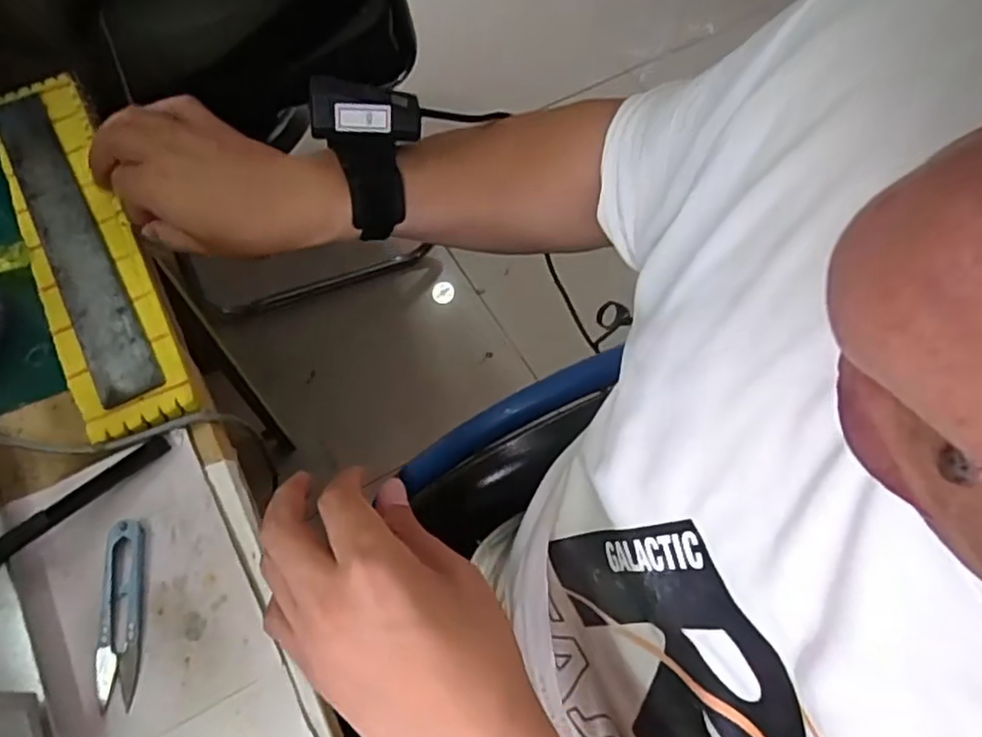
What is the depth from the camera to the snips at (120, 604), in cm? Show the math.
Opposite edges: (121, 521), (106, 712)
True size across the line of sight ≈ 10.9 cm
Size in the image = √((121 - 106)² + (712 - 521)²) = 192 px
Focal length ≈ 640 px
Distance from the camera = focal length · true size / size in the image = 640 · 10.9 / 192 = 36.3 cm
